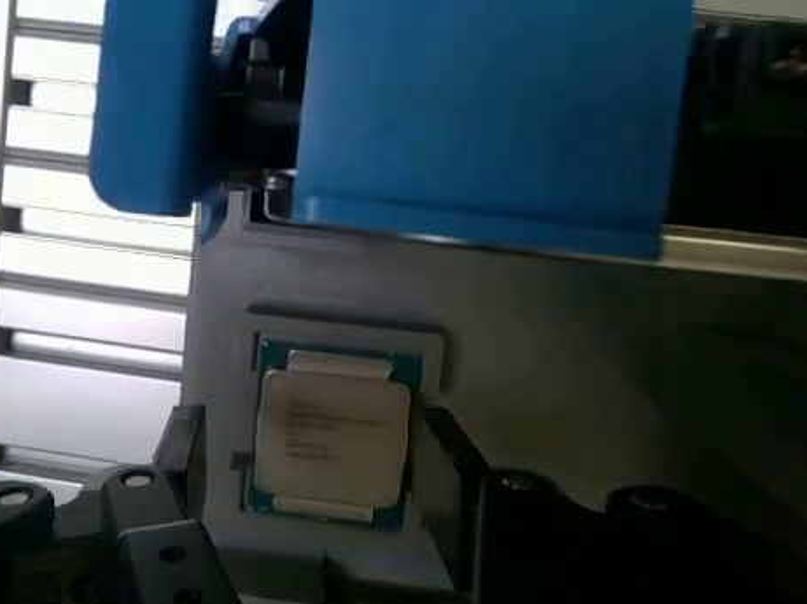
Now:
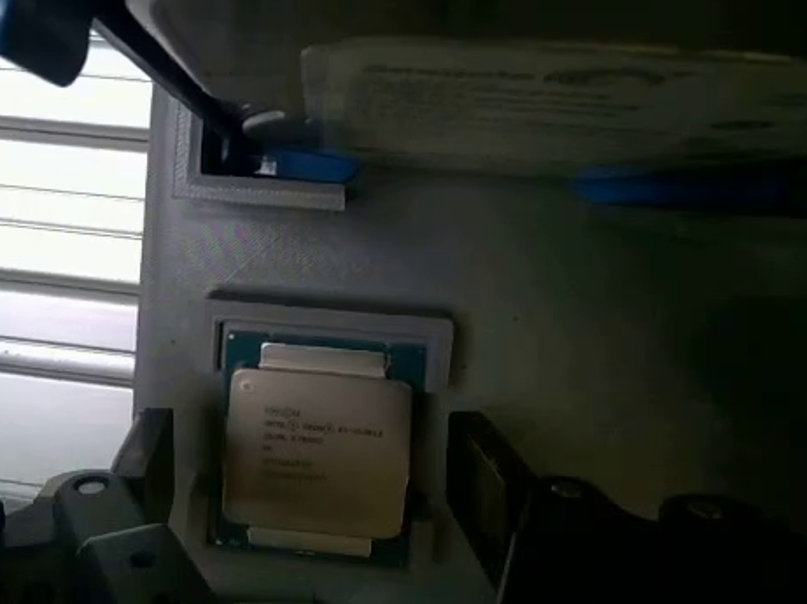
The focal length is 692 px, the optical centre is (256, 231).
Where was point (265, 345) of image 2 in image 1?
[292, 352]
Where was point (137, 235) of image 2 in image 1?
[187, 256]
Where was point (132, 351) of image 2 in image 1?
[180, 351]
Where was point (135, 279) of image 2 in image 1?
[185, 292]
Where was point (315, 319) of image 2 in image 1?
[334, 332]
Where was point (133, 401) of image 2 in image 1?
[180, 394]
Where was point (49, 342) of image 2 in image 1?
[110, 342]
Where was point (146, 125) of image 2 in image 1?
hidden
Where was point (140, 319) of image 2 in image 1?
[188, 326]
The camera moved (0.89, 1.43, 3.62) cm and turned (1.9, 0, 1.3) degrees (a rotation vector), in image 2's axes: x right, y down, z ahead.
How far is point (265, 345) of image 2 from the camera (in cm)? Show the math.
In image 1: (292, 352)
Lens distortion: small
With the camera's turn undone = (292, 352) rotated by (-1.9, 0, -1.3) degrees = (295, 375)
Parallax in x = 295 - 265 = 30 px
Pixels from centre = 295 - 256 = 39 px
Depth = (focal length * move right - pixels from centre * move ahead) / parallax = (692 * 0.89 - 39 * 3.62) / 30 = (615.88 - 141.18) / 30 = 474.7 / 30 = 15.8 cm
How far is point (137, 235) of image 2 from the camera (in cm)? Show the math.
In image 1: (187, 256)
Lens distortion: small
With the camera's turn undone = (187, 256) rotated by (-1.9, 0, -1.3) degrees = (188, 281)
Parallax in x = 188 - 137 = 51 px
Pixels from centre = 188 - 256 = -68 px
Depth = (focal length * move right - pixels from centre * move ahead) / parallax = (692 * 0.89 - (-68) * 3.62) / 51 = (615.88 - (-246.16)) / 51 = 862.04 / 51 = 16.9 cm
